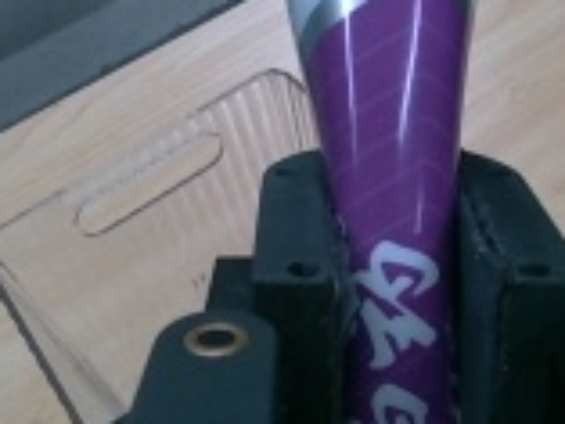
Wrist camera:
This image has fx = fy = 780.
40 cm — is the slot handle at [152, 181] closer than that to the camera? True or false? Answer: true
13 cm — is the tube at [390, 80] closer than that to the camera? True or false? Answer: true
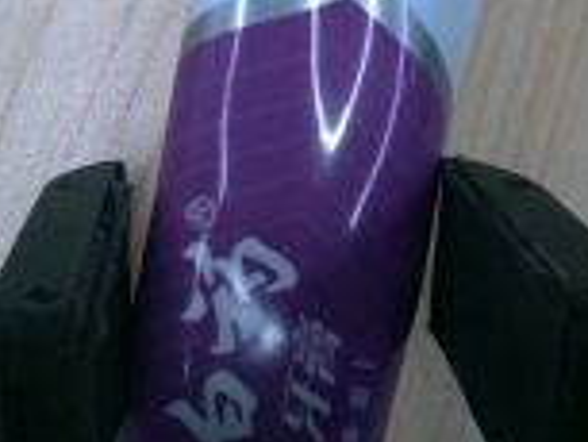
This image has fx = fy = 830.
4 cm — is the tube at [313, 67] closer than that to the camera? True or false? Answer: false
3 cm — is pixel [520, 251] closer than that to the camera? True or false? Answer: false
